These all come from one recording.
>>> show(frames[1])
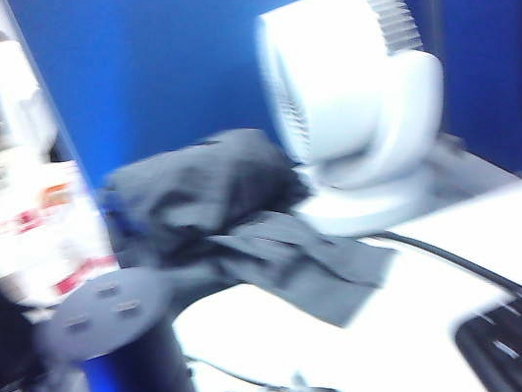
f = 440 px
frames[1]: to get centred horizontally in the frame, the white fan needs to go left.
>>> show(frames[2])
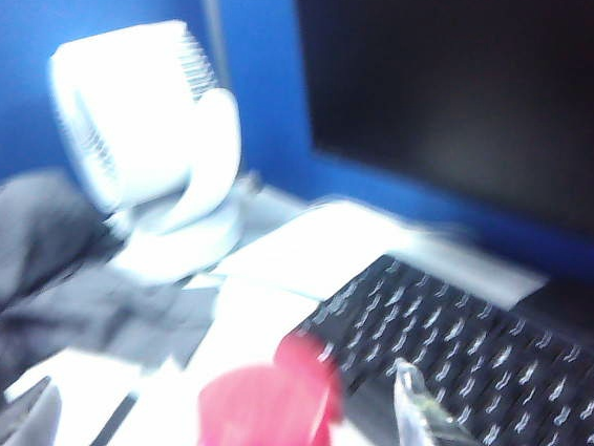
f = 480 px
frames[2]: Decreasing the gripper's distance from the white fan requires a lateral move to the left.
